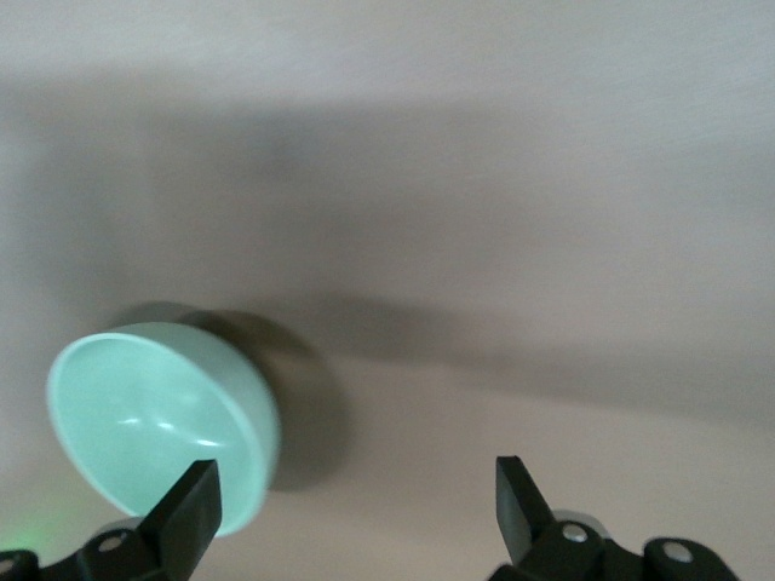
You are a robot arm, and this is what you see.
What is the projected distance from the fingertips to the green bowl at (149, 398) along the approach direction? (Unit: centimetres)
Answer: 13.8
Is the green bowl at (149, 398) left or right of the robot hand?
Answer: left
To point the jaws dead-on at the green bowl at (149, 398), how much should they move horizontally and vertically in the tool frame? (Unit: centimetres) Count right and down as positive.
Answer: (-14.5, 2.6)
